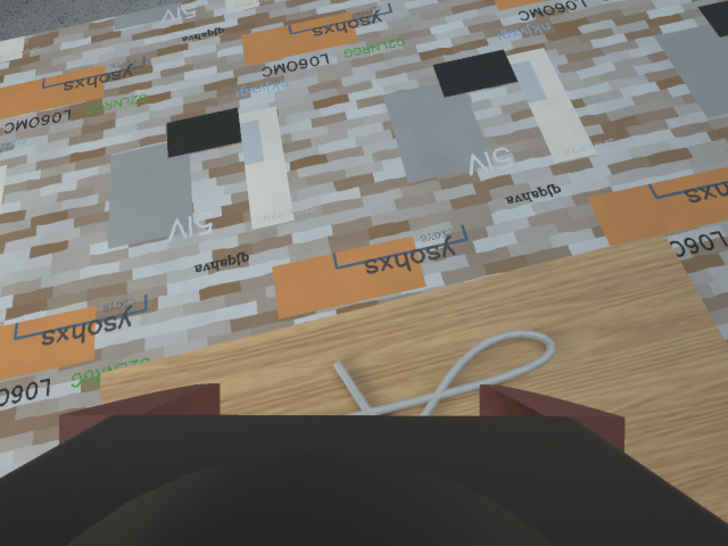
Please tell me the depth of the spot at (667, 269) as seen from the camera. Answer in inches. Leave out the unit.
8.8

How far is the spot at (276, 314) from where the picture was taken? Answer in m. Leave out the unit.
0.231

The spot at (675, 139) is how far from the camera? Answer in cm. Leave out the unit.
25.2

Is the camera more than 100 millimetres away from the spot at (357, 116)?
Yes.

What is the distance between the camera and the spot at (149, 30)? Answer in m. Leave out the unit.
0.322

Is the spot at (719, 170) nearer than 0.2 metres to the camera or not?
No.

